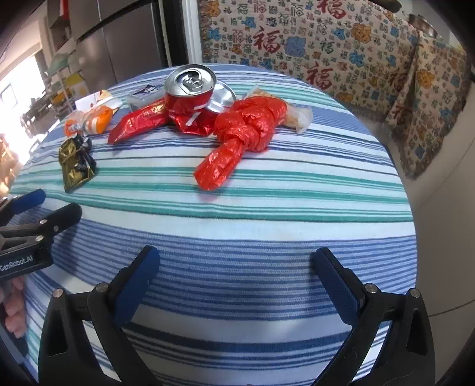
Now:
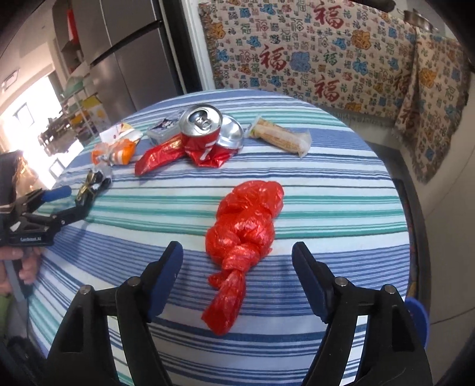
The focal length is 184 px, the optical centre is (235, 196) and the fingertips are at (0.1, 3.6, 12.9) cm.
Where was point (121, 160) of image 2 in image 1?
[95, 128]
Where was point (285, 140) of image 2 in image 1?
[283, 113]
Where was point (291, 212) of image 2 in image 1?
[296, 190]
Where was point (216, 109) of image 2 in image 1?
[209, 71]
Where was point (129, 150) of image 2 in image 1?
[105, 117]
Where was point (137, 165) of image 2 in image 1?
[111, 132]
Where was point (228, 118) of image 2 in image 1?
[220, 84]
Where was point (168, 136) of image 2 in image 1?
[150, 101]
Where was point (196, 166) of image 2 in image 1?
[180, 133]
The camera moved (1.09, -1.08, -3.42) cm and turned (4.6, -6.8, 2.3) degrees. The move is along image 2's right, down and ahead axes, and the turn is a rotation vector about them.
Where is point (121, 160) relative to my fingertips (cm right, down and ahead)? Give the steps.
Same point in image 1: (95, 128)
Lens distortion: too large to triangulate
Depth ≈ 23.7 cm
Right of the camera ≈ -17.5 cm
Down from the camera ≈ -5.6 cm
Offset = (right, down, depth) - fingertips = (-17.5, -5.6, 23.7) - (0.1, 3.6, 12.9) = (-17.6, -9.2, 10.8) cm
Is that point where the fingertips would close? no
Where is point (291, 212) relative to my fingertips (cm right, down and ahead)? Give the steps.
Same point in image 1: (296, 190)
Lens distortion: small
Without the rotation = (296, 190) rotated by (-4.6, 6.8, -2.3) degrees = (321, 202)
Parallax in x = 321 - 291 = 30 px
Pixels from centre = 321 - 235 = 86 px
Depth = (focal length × move right - pixels from centre × move ahead) / parallax = (184 × 1.09 - 86 × (-3.42)) / 30 = (200.56 - (-294.12)) / 30 = 494.68 / 30 = 16.5 cm
Right of the camera ≈ 5.2 cm
Down from the camera ≈ 1.5 cm
Offset = (right, down, depth) - fingertips = (5.2, 1.5, 16.5) - (0.1, 3.6, 12.9) = (5.1, -2.1, 3.6) cm
Is that point where the fingertips would close? no
